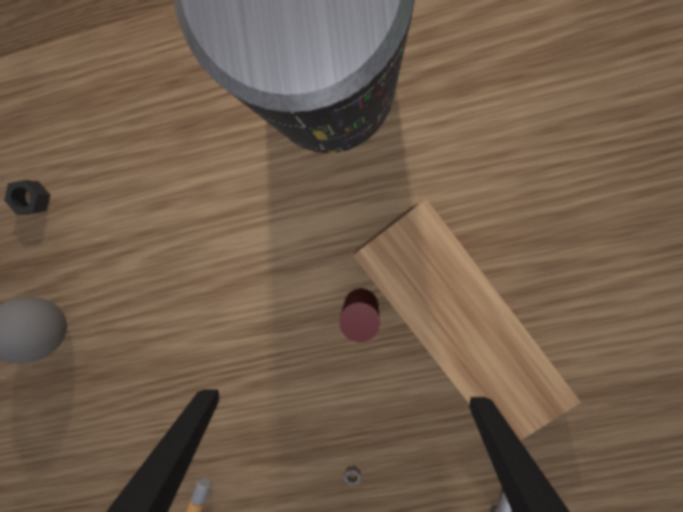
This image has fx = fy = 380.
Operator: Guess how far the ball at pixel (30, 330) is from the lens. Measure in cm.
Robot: 21.8 cm from the camera.
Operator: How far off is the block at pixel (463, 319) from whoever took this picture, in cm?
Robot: Its depth is about 20.6 cm.
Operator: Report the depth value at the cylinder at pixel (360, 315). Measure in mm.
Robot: The cylinder at pixel (360, 315) sits about 200 mm away.
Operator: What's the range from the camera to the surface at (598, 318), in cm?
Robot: I'd say 22.5 cm.
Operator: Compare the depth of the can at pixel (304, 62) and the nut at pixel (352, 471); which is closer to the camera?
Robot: The can is nearer the lens.
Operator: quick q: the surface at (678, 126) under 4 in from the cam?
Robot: No
